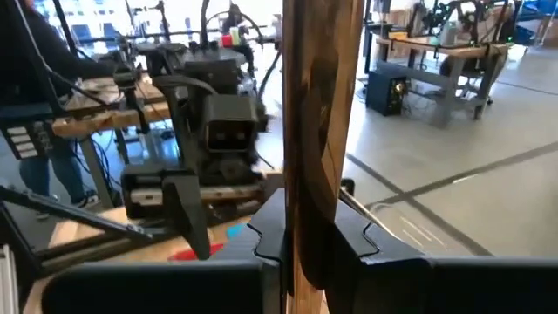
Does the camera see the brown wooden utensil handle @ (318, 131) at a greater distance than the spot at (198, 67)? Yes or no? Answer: No
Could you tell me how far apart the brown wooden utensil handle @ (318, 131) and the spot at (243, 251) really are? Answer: 3.2 centimeters
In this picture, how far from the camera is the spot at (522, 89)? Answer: 403.8 centimeters
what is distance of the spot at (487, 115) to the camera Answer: 334.8 centimeters
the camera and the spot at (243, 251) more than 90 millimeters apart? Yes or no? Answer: No
